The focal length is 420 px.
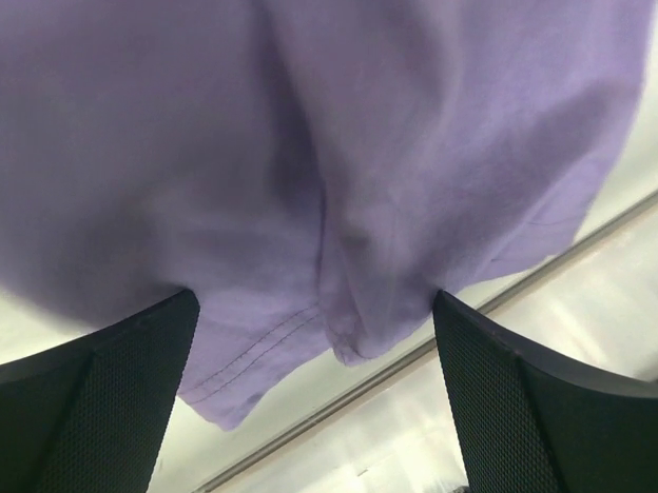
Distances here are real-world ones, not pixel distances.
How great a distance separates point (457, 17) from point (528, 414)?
0.091m

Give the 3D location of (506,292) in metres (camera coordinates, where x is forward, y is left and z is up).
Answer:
(0.228, -0.098, -0.025)

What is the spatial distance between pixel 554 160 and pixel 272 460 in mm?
242

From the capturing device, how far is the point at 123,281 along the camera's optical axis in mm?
128

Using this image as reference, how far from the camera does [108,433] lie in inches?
3.50

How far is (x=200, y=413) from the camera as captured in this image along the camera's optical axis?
190mm

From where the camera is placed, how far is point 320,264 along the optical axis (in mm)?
148

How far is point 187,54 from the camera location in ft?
0.299

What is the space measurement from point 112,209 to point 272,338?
8.5cm

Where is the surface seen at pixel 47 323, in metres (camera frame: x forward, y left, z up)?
(0.133, 0.092, -0.025)

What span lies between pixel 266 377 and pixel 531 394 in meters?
0.138

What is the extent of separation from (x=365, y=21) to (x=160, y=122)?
0.176ft

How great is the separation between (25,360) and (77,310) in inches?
1.98

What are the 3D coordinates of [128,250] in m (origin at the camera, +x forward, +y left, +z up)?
(0.121, 0.059, -0.001)

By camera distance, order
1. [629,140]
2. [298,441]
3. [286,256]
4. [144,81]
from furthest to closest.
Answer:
[298,441], [629,140], [286,256], [144,81]

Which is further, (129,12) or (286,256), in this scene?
(286,256)

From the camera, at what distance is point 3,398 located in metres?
0.061

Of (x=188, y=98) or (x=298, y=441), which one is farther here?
(x=298, y=441)

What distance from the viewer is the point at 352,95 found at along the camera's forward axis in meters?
0.104

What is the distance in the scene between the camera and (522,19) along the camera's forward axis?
4.25 inches

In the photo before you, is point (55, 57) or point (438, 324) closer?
point (55, 57)

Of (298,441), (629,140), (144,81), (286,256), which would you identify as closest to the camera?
(144,81)

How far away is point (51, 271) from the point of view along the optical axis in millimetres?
118
